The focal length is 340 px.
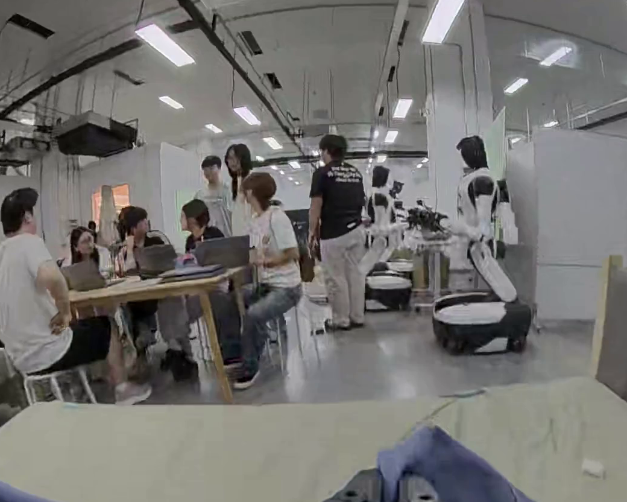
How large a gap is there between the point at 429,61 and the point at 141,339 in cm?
576.1

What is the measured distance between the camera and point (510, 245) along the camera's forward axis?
2.99 meters

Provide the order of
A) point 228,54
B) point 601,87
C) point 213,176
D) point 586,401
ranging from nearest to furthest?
point 586,401, point 213,176, point 228,54, point 601,87

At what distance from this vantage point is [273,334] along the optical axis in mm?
2135

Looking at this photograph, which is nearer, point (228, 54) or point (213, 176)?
point (213, 176)

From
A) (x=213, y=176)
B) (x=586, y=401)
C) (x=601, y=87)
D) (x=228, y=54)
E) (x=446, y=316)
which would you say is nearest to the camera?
(x=586, y=401)

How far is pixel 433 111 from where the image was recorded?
530.4cm

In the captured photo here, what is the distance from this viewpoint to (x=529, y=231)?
2.59 m

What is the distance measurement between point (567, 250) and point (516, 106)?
5664 mm

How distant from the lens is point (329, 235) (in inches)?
112.65

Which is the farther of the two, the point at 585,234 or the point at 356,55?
the point at 356,55

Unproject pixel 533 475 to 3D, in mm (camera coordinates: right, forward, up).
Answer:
(382, 428, -395)

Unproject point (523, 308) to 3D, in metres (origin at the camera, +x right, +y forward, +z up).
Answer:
(1.423, 2.009, -0.352)

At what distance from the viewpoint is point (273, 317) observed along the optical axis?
6.709ft

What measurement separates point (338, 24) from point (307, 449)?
22.844 ft

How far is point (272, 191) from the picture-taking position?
89.71 inches

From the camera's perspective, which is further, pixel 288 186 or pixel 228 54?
pixel 288 186

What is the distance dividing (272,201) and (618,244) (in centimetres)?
284.3

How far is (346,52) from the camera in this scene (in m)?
6.63

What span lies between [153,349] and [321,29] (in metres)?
6.13

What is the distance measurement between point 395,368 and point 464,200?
1243mm

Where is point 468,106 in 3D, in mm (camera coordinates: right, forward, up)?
(2398, 5106, 2538)

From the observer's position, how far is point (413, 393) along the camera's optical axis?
1685mm
